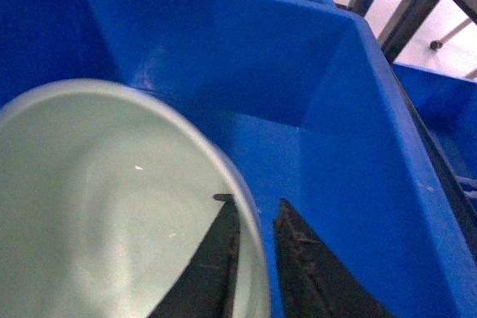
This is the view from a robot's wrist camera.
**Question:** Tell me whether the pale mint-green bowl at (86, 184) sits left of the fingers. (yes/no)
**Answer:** Yes.

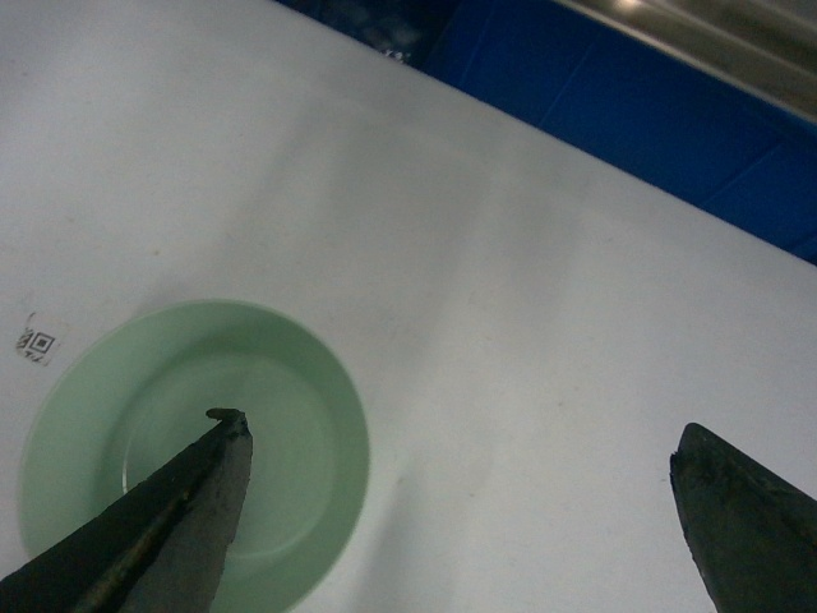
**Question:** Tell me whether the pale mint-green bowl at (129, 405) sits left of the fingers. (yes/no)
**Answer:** Yes.

